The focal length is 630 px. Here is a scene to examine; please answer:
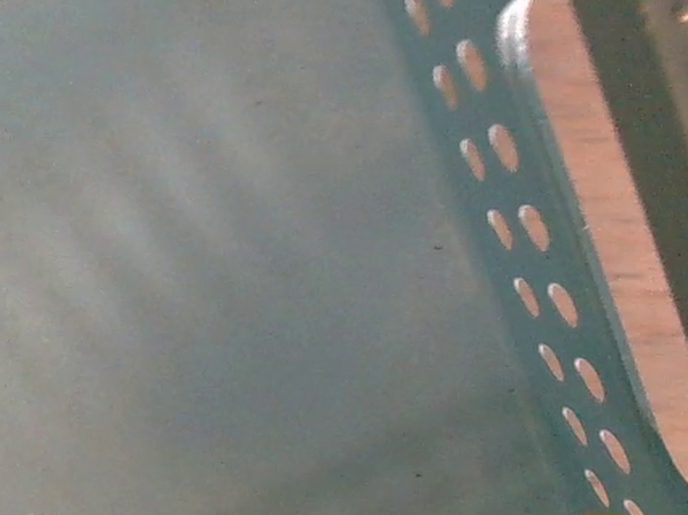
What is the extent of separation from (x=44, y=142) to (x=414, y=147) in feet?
0.28

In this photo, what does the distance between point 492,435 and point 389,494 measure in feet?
0.10

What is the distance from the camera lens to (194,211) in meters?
0.15

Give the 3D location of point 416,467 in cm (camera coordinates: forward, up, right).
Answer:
(15.2, -5.2, 1.8)

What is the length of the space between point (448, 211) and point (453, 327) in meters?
0.03

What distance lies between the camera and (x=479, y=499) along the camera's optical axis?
15.3 cm

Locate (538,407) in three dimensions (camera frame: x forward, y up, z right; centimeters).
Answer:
(15.3, -3.7, 4.7)

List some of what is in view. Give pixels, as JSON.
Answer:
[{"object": "basket", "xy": [547, 292]}]

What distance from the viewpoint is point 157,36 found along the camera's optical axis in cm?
14.5

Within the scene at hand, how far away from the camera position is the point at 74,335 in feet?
0.48

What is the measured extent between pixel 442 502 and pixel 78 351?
9.7 cm

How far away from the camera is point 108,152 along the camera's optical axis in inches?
5.72

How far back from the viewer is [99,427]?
148 mm

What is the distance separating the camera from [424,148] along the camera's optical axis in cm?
14.8

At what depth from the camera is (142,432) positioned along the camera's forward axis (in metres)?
0.15
